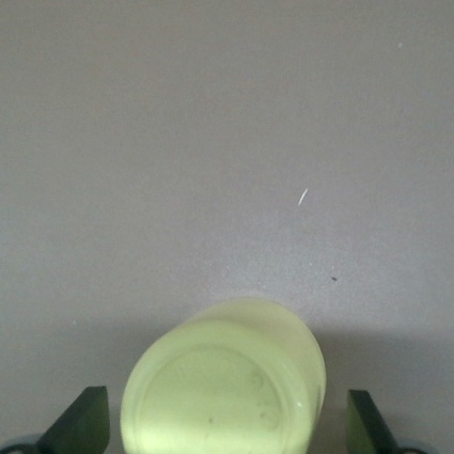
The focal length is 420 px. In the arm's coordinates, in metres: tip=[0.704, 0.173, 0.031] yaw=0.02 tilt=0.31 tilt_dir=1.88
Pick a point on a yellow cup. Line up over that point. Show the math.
Yellow cup: at (221, 403)
Going straight down, the gripper lands at: (231, 401)
Offset right in the image ≈ 0.005 m, after correcting for the viewing angle (in raw pixels, the point is left of the landing spot)
Offset up in the image ≈ 0.008 m
Image right, in the arm's axes = (cos(yaw), sin(yaw)) = (cos(0.02), sin(0.02)) = (1.000, 0.020)
Image up, in the arm's axes = (-sin(yaw), cos(yaw)) = (-0.020, 1.000)
Move = offset right · image right + offset up · image up = 0.005 · (1.000, 0.020) + 0.008 · (-0.020, 1.000) = (0.005, 0.008) m
New position = tip + move = (0.704, 0.173) + (0.005, 0.008) = (0.709, 0.181) m
Distance to move = √(0.005² + 0.008²) = 0.009 m
Lined up to begin with (within 0.02 m)? 0.009 < 0.02, so yes
